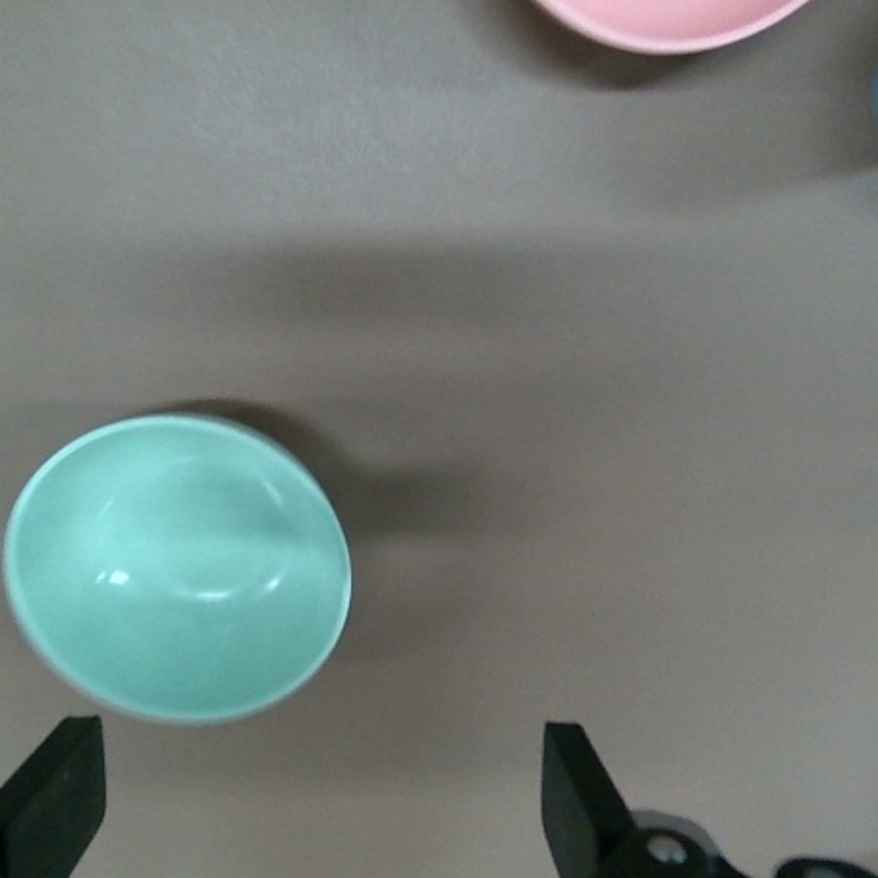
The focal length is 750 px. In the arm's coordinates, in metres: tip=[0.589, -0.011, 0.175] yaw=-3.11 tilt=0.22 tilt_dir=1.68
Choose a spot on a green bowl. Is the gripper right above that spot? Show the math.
Green bowl: pixel (178, 574)
Going straight down, the gripper lands at: (342, 468)
Offset right in the image ≈ -0.077 m
Offset up in the image ≈ -0.048 m
Image right, in the arm's axes = (cos(yaw), sin(yaw)) = (cos(-3.11), sin(-3.11)) = (-1.000, -0.032)
Image up, in the arm's axes = (-sin(yaw), cos(yaw)) = (0.032, -1.000)
Move = offset right * image right + offset up * image up = -0.077 * (-1.000, -0.032) + (-0.048) * (0.032, -1.000) = (0.075, 0.050) m
Goal = tip + move = (0.589, -0.011) + (0.075, 0.050) = (0.664, 0.039) m
Length of the move = sqrt(0.075^2 + 0.050^2) = 0.090 m
Lined up (within 0.02 m)? 0.090 >= 0.02, so no
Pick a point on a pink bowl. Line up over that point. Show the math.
Pink bowl: pixel (651, 29)
Going straight down, the gripper lands at: (342, 468)
Offset right in the image ≈ 0.107 m
Offset up in the image ≈ 0.166 m
Image right, in the arm's axes = (cos(yaw), sin(yaw)) = (cos(-3.11), sin(-3.11)) = (-1.000, -0.032)
Image up, in the arm's axes = (-sin(yaw), cos(yaw)) = (0.032, -1.000)
Move = offset right * image right + offset up * image up = 0.107 * (-1.000, -0.032) + 0.166 * (0.032, -1.000) = (-0.102, -0.169) m
Goal = tip + move = (0.589, -0.011) + (-0.102, -0.169) = (0.487, -0.180) m
Length of the move = sqrt((-0.102)^2 + (-0.169)^2) = 0.197 m
Lined up before moving (within 0.02 m)? 0.197 >= 0.02, so no
